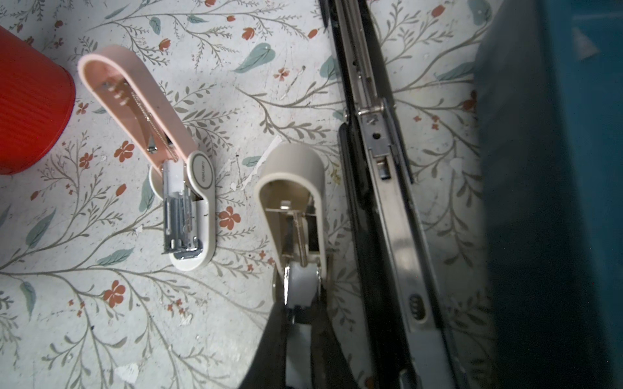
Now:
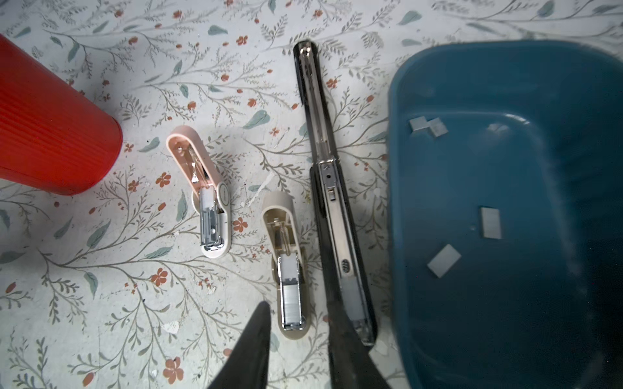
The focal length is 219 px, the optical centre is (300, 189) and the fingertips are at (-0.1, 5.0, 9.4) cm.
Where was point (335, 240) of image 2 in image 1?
[394, 252]
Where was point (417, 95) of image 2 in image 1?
out of view
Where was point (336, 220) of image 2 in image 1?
[392, 216]
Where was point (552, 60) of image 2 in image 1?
out of view
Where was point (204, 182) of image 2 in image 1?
[169, 151]
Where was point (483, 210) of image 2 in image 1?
out of view
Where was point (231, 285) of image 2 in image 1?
[214, 313]
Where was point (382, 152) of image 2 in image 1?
[463, 98]
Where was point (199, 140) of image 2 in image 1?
[145, 75]
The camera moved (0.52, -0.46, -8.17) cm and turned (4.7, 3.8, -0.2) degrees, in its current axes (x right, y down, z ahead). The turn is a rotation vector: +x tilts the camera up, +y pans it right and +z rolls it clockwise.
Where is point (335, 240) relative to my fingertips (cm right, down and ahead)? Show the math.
In image 1: (394, 252)
Lens distortion: small
Corrected for the turn = (394, 252) rotated by (-4.7, -3.8, 0.2) degrees = (379, 270)
Shift in x = 379 - 335 = 44 px
Pixels from centre = 379 - 300 = 79 px
Depth = (focal length * move right - pixels from centre * move ahead) / shift = (219 * 0.52 - 79 * (-8.17)) / 44 = (113.88 - (-645.43)) / 44 = 759.31 / 44 = 17.3 cm
Right of the camera ≈ 2.8 cm
Down from the camera ≈ 3.7 cm
From the fingertips = (right, down, depth) - fingertips = (2.8, 3.7, 17.3) - (-0.1, 5.0, 9.4) = (2.9, -1.3, 7.9) cm
Between the fingers? no
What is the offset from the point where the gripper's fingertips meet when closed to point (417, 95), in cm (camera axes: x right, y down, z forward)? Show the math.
In image 1: out of view, so can't triangulate
Depth by eye ≈ 20.5 cm
Right of the camera ≈ 11.0 cm
Down from the camera ≈ -8.3 cm
From the fingertips = (right, down, depth) - fingertips = (11.0, -8.3, 20.5) - (-0.1, 5.0, 9.4) = (11.1, -13.3, 11.1) cm
Between the fingers? no
